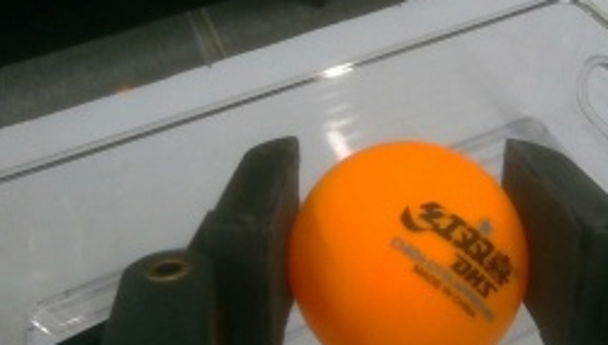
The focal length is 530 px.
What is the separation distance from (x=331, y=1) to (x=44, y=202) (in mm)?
1326

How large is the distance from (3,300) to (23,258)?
0.018m

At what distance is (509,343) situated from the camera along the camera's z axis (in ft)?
0.646

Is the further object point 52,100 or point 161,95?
point 52,100

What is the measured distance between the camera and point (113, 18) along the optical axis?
1151 mm

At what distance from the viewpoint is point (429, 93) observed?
0.223 m

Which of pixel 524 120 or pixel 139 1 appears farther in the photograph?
pixel 139 1

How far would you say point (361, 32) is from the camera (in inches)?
12.56

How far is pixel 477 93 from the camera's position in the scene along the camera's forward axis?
9.27 inches

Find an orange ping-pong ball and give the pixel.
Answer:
(409, 256)

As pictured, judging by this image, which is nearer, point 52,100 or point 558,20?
point 558,20

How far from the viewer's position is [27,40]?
44.20 inches

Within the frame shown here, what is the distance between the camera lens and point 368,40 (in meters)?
0.315

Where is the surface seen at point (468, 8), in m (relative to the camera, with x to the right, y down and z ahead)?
(0.105, -0.105, 0.323)

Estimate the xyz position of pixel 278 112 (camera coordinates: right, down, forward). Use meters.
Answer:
(-0.009, -0.022, 0.199)

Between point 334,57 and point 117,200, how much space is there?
15.7cm

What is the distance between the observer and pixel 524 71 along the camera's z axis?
23.3 cm

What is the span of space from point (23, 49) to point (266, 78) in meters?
1.025
